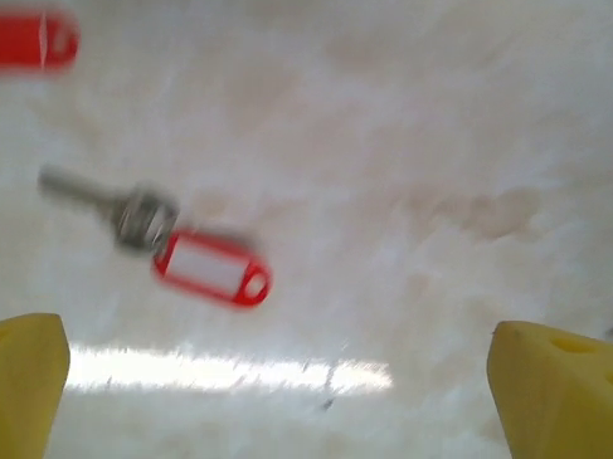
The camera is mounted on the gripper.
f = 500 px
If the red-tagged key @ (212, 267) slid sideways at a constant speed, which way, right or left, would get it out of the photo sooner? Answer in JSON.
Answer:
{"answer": "left"}
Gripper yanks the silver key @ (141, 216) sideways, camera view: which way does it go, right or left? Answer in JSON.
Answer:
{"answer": "right"}
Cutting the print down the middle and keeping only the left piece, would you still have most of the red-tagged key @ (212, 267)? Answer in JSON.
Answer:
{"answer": "yes"}
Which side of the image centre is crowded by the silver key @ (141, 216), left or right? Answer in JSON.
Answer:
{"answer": "left"}
